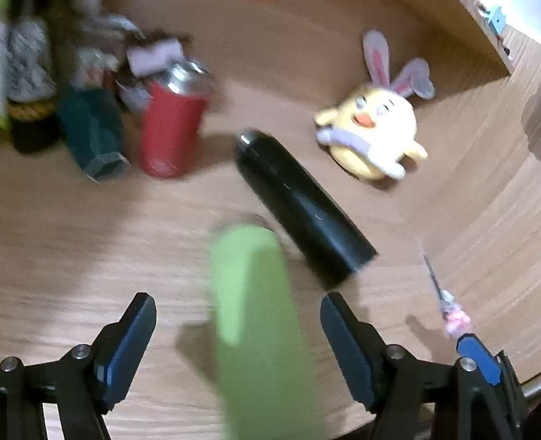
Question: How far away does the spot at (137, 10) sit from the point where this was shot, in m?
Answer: approx. 0.281 m

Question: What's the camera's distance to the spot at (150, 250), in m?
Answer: approx. 0.223 m

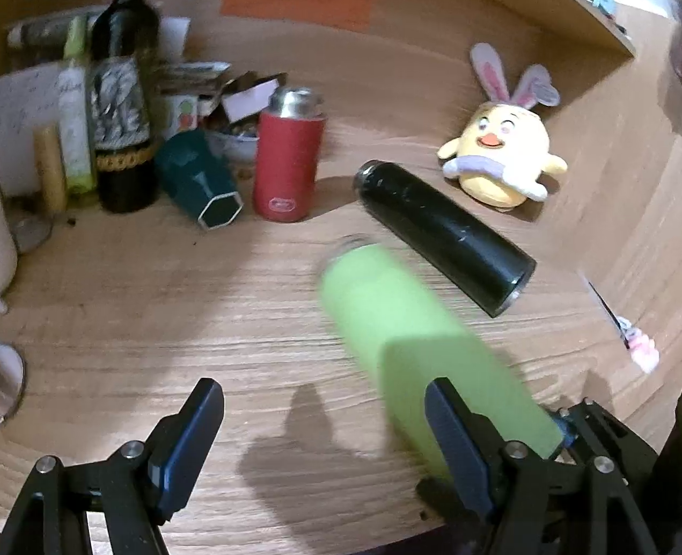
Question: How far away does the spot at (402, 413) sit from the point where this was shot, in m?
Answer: approx. 0.157 m

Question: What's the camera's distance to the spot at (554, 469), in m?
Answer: approx. 0.062 m

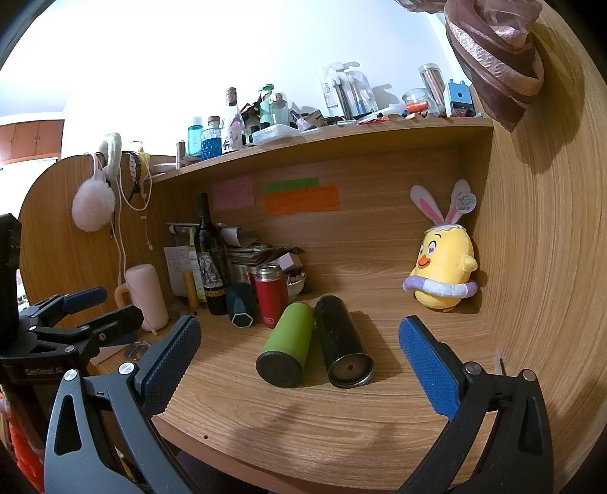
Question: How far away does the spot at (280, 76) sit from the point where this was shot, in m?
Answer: approx. 0.547 m

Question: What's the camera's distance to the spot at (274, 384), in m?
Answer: approx. 0.296 m

